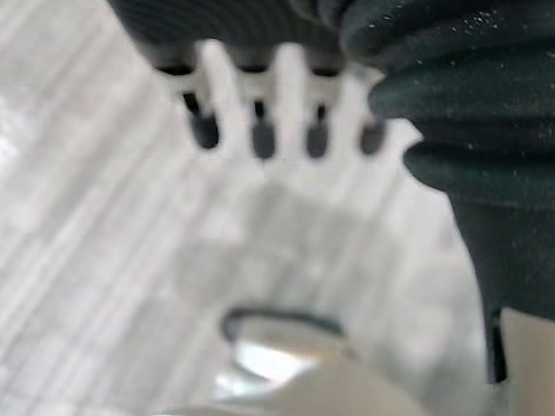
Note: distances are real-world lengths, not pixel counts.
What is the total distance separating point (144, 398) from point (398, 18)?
1.904 ft

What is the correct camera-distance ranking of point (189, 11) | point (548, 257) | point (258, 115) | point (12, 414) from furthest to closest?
point (12, 414) > point (258, 115) > point (189, 11) > point (548, 257)

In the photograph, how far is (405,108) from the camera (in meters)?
0.068

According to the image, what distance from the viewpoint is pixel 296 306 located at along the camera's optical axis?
542 mm

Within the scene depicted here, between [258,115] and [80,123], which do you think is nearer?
[258,115]

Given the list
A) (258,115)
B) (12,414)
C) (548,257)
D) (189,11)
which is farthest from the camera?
(12,414)

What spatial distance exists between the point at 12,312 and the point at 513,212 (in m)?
0.643

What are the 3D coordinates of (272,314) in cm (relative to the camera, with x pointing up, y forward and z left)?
(-16.4, 53.7, 0.8)

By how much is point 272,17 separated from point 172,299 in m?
0.500

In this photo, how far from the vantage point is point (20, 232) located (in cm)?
53.4

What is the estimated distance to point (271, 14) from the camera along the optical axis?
94 millimetres

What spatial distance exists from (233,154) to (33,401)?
46.6 centimetres

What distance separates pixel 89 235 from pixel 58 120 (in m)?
0.195

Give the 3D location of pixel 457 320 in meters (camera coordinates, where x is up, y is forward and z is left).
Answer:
(-0.178, 0.557, -0.286)

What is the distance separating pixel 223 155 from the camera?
0.579 m

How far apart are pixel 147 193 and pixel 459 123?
0.548m

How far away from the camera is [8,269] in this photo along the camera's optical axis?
1.719 feet

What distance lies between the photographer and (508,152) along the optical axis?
59 millimetres

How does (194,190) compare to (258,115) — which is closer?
(258,115)

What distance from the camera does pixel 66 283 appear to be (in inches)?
20.68

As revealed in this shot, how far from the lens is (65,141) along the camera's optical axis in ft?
1.851

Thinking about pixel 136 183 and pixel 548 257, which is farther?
pixel 136 183

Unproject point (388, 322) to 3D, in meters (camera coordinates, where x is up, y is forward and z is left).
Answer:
(-0.179, 0.548, -0.174)
